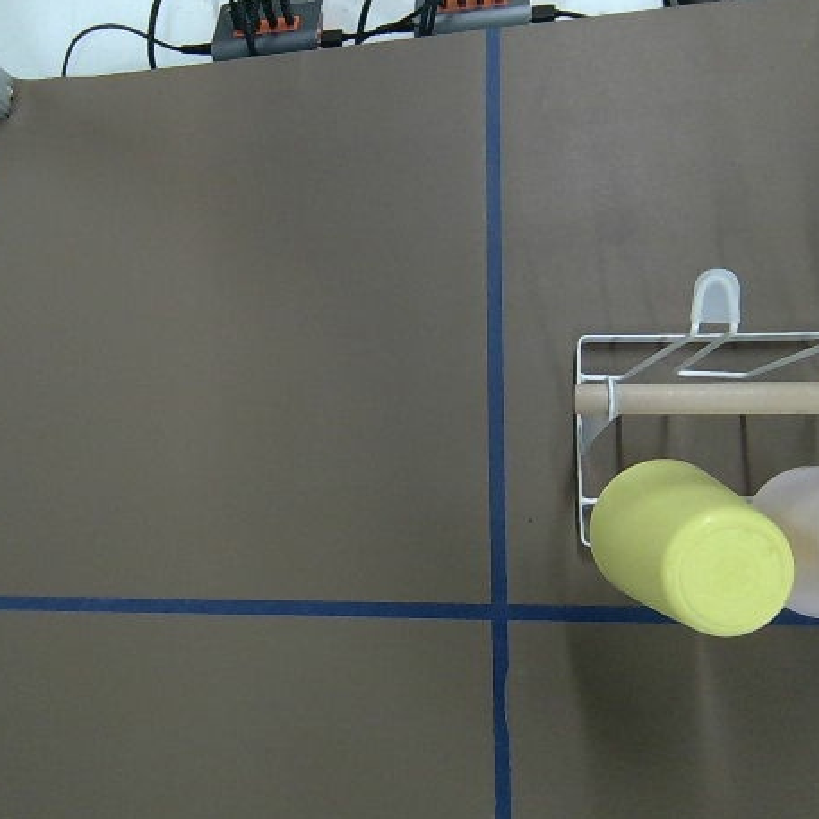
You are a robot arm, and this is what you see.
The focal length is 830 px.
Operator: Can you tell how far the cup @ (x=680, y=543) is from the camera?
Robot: approximately 35.2 cm
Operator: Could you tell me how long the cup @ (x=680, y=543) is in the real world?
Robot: approximately 10.0 cm
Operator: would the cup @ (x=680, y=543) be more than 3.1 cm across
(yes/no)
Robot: yes
